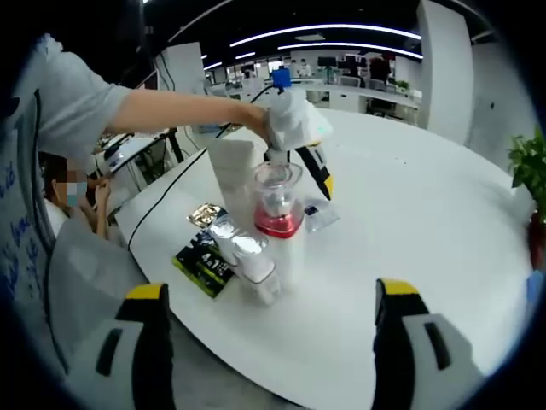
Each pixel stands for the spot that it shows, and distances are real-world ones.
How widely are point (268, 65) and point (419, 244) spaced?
563.8cm

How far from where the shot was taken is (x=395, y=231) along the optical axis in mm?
255

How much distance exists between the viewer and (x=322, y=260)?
0.244 metres

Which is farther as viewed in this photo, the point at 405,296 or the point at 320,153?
the point at 320,153

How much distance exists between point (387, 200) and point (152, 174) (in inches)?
80.90

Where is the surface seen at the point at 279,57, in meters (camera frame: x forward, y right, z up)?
(3.861, 0.210, 4.160)

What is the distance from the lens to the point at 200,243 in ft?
0.953

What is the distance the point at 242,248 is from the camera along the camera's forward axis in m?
0.137

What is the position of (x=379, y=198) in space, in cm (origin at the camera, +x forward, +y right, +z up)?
(32.2, 22.0, 1.1)

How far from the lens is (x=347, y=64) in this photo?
3123 mm

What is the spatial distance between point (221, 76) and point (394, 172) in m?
5.993

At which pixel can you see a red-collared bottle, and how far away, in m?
(277, 205), 0.136 m

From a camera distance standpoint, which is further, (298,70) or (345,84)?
(298,70)

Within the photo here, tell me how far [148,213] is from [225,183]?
1.185 ft

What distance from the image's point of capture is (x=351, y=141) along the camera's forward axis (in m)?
0.544

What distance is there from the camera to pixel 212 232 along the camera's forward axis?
0.512 feet

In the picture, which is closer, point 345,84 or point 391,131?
point 391,131

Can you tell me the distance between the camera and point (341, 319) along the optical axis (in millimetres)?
173
